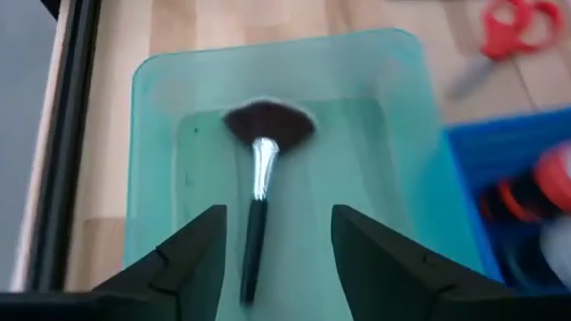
Would the hand remain short of the green tray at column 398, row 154 following a 20 cm forward move along its axis? Return a boolean. False
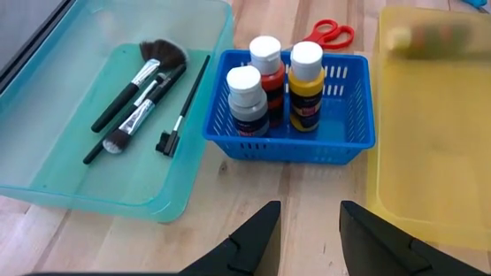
Would the hand remain short of the teal tray at column 53, row 178 following a 30 cm forward move along its axis? Return a boolean. False
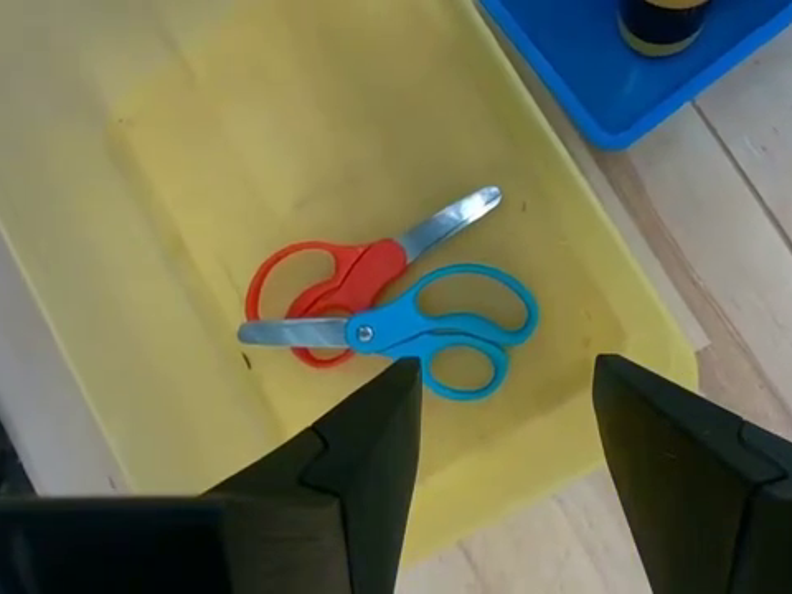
Would the hand remain short of the yellow tray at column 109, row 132 following a 40 cm forward move along its axis? Return a boolean. False
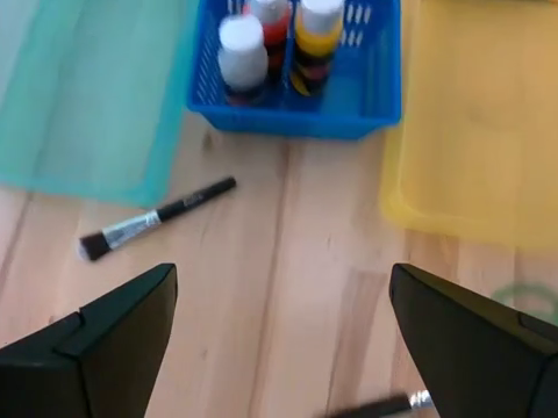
Would the hand remain short of the basket at column 359, row 102 following a 30 cm forward move along its axis? Return a boolean. False
